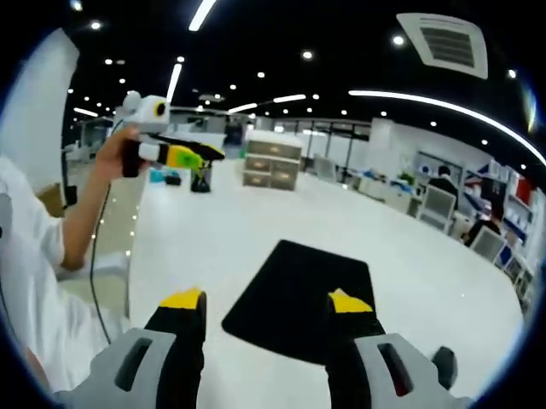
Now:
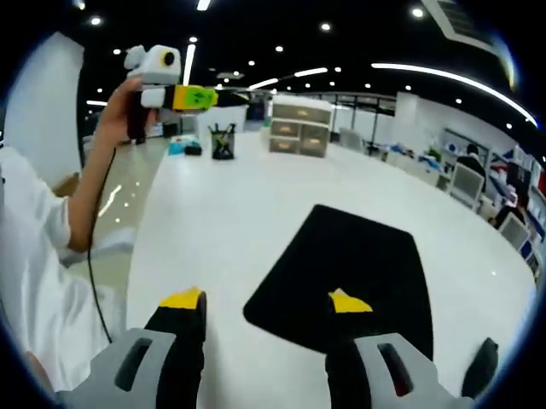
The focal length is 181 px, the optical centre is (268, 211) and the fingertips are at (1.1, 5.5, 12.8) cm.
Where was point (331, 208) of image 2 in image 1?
[294, 243]
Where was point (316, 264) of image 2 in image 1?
[279, 290]
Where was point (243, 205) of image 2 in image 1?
[219, 239]
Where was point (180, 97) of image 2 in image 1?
[172, 156]
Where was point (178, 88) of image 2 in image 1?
[171, 148]
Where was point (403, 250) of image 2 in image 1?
[358, 278]
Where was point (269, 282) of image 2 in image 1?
[242, 303]
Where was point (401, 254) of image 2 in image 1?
[355, 281]
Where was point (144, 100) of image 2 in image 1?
[141, 152]
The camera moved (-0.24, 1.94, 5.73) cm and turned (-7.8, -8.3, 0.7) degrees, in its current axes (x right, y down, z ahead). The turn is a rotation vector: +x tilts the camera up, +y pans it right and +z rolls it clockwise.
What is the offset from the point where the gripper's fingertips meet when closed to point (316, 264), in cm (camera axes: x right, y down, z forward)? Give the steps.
Same point in image 1: (279, 290)
Lens distortion: too large to triangulate
Depth ~ 20.1 cm
Right of the camera ~ 5.6 cm
Down from the camera ~ 6.3 cm
Offset = (right, down, depth) - fingertips = (5.6, 6.3, 20.1) - (1.1, 5.5, 12.8) = (4.5, 0.8, 7.3) cm
Between the fingers? no
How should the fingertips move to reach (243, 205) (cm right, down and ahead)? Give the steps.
Same point in image 1: (219, 239)
Lens distortion: small
Without the rotation = (219, 239) rotated by (7.8, 8.3, -0.7) degrees = (247, 214)
Disparity in y = 214 - 205 = 9 px, too small to triangulate
Depth ~ 31.7 cm
Right of the camera ~ -4.5 cm
Down from the camera ~ -0.9 cm
Offset = (right, down, depth) - fingertips = (-4.5, -0.9, 31.7) - (1.1, 5.5, 12.8) = (-5.6, -6.4, 18.9) cm
Between the fingers? no
